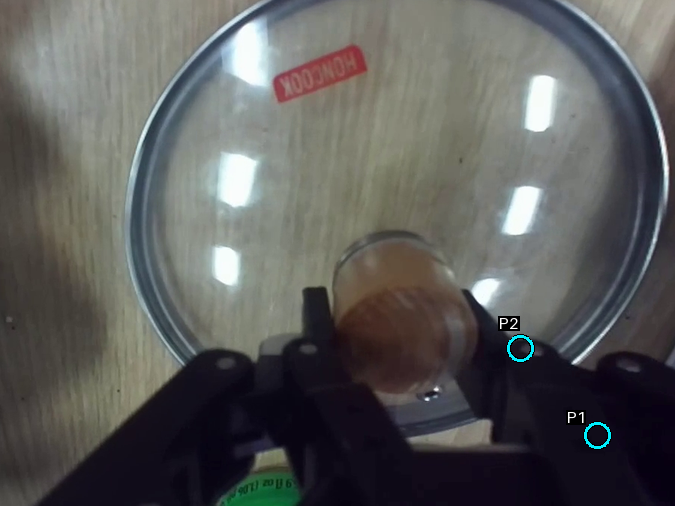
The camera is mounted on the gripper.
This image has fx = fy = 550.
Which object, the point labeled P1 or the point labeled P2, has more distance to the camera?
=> The point labeled P2
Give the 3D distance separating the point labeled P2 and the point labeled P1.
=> Approximately 38 mm
